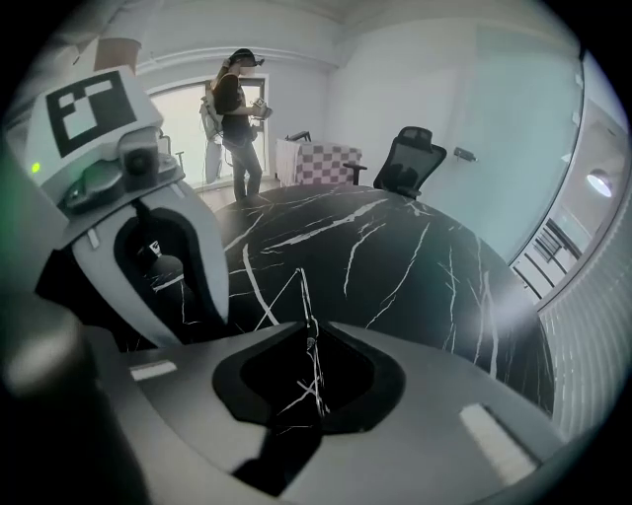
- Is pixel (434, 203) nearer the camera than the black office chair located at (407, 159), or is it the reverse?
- the black office chair located at (407, 159)
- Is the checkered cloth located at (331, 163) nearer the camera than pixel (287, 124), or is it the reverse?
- the checkered cloth located at (331, 163)
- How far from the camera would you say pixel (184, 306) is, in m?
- about 0.134 m
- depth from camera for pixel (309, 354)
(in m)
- about 0.127 m
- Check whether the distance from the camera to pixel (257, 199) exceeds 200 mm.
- yep
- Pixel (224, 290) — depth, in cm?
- about 9.3 cm
